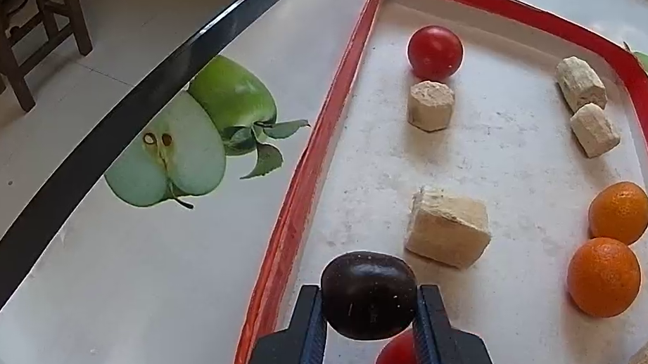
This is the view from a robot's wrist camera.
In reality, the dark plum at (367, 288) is 0.03 m wide.
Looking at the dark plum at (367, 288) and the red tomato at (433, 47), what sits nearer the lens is the dark plum.
